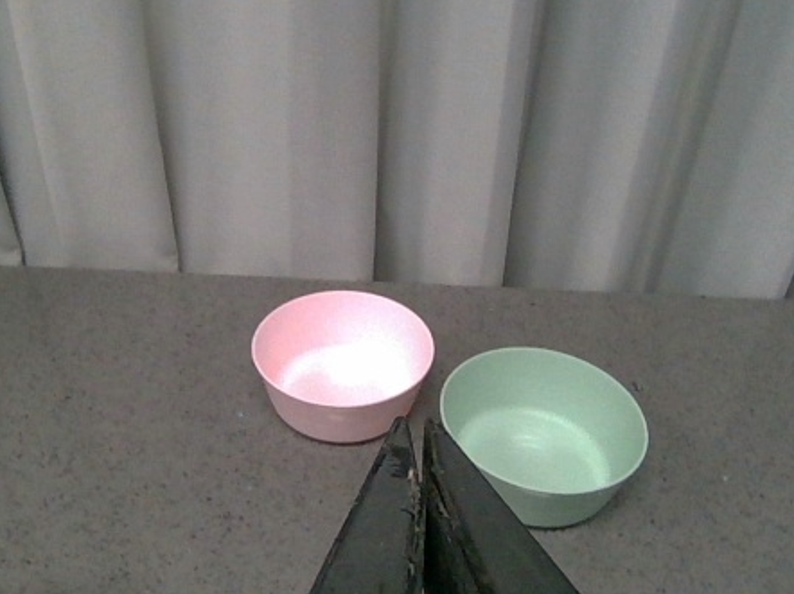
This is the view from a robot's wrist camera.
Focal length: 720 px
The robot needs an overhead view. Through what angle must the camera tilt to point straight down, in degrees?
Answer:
56
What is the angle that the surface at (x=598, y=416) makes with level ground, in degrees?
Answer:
68
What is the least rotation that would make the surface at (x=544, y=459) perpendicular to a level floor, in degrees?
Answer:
87
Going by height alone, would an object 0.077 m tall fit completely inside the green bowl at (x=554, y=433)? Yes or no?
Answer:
No
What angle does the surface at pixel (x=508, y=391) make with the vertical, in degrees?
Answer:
18
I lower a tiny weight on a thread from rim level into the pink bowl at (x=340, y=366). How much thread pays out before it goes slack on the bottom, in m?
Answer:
0.044
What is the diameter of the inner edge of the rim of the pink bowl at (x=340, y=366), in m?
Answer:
0.117
